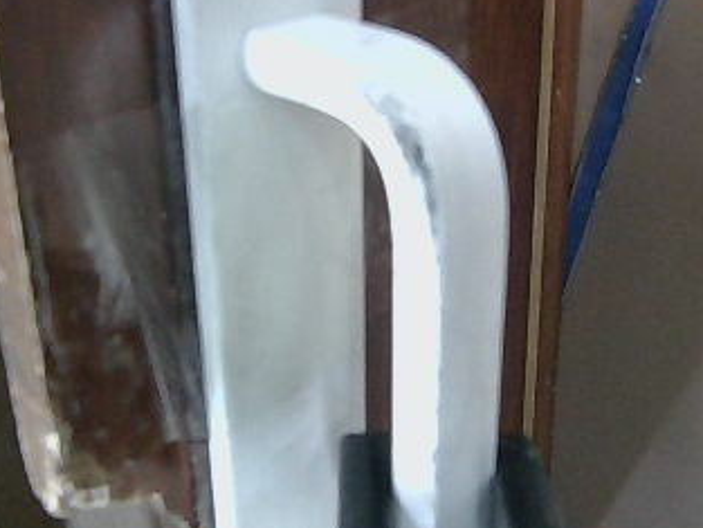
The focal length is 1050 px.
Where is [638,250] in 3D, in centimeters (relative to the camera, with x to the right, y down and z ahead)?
(8.0, -0.4, 29.3)

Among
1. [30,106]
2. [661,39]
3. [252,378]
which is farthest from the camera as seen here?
[661,39]

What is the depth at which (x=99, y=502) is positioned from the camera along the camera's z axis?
144mm

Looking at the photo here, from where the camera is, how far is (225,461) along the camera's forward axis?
5.93 inches

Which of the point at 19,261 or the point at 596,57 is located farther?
the point at 596,57

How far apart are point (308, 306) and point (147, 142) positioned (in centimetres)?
3.4

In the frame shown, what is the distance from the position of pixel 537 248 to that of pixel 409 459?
177 mm

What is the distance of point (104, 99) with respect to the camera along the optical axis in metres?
0.124

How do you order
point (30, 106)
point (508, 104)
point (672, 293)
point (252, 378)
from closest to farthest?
1. point (30, 106)
2. point (252, 378)
3. point (508, 104)
4. point (672, 293)

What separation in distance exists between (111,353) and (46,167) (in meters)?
0.027

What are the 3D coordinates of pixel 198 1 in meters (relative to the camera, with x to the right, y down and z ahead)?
(-0.018, -0.031, 0.125)

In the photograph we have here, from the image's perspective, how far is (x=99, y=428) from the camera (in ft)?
0.460

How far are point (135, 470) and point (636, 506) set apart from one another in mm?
220

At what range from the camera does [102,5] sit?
0.121 metres

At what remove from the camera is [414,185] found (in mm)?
118

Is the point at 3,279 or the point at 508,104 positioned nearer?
the point at 3,279

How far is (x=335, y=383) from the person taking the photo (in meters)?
0.155

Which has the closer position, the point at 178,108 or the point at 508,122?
the point at 178,108

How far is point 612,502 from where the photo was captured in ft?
1.091

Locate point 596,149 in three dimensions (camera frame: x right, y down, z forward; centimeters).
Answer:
(6.8, -3.2, 29.1)

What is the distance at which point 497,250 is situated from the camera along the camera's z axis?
0.125 metres

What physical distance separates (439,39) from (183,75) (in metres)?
0.066
